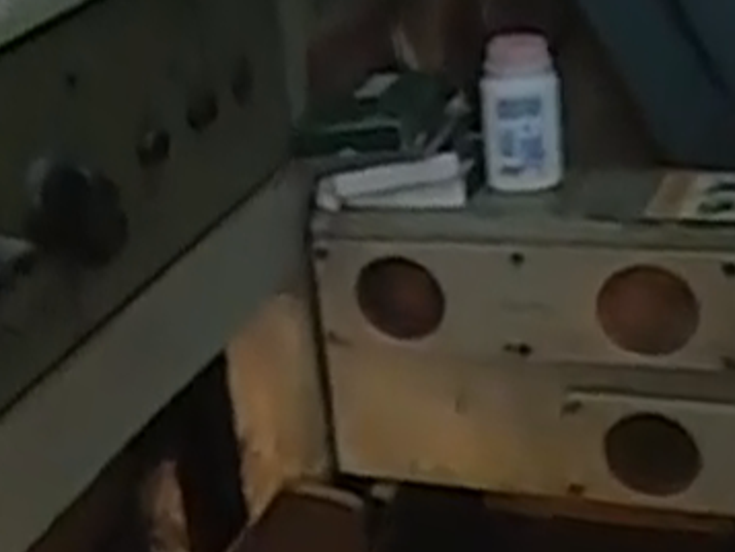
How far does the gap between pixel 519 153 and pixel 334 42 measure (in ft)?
0.415

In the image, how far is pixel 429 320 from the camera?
0.908 meters

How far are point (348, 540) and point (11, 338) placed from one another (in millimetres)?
454

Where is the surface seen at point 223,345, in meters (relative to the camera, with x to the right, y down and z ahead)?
(-0.084, 0.040, 0.943)

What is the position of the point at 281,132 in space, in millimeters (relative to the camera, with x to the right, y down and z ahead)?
(-38, -62, 708)

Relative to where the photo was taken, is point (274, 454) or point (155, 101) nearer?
point (155, 101)

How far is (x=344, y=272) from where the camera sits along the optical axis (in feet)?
2.976

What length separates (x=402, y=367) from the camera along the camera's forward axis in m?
0.930

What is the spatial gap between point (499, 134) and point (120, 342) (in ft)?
0.925

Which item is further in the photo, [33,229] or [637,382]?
[637,382]

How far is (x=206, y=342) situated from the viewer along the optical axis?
0.934 meters

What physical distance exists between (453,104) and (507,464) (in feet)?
0.687

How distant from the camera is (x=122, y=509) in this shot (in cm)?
106.2

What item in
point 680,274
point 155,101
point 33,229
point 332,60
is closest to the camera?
point 33,229

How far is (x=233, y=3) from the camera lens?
25.37 inches

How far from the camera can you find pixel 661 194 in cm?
86.9

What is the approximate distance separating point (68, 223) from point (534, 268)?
1.293 feet

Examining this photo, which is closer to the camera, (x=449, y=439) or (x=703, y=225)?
(x=703, y=225)

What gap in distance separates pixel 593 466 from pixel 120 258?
439 mm

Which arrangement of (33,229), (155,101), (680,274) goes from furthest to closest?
(680,274), (155,101), (33,229)

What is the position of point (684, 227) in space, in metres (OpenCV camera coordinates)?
(0.162, -0.025, 0.841)

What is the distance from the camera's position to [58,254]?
52.1 cm

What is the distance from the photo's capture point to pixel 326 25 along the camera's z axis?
3.036 feet
